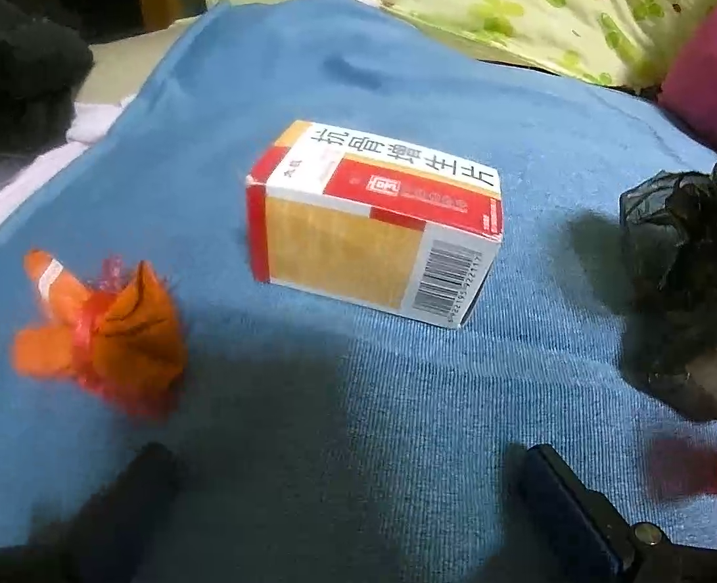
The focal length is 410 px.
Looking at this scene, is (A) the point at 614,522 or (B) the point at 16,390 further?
(B) the point at 16,390

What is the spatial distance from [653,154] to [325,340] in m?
0.306

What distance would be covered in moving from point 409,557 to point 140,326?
0.096m

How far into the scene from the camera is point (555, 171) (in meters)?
0.218

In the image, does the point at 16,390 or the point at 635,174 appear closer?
the point at 16,390

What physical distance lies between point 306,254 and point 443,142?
0.504 ft

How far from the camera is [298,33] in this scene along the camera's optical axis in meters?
0.371

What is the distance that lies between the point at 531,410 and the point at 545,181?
149mm

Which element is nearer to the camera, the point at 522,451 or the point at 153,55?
the point at 522,451

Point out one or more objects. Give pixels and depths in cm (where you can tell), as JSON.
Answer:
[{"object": "knotted black bag", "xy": [707, 290]}, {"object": "blue cloth", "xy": [348, 406], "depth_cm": 11.4}]

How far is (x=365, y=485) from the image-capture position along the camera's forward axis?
9.6cm

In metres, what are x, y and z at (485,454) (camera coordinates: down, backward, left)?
(0.045, -0.102, -0.036)

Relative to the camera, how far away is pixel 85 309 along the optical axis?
0.104 m

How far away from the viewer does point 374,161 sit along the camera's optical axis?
5.14 inches

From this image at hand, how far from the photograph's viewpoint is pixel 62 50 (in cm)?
33.2

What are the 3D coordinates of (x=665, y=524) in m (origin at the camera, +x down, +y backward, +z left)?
(0.064, -0.077, -0.092)

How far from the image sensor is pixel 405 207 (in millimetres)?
116

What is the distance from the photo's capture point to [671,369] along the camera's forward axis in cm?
10.0
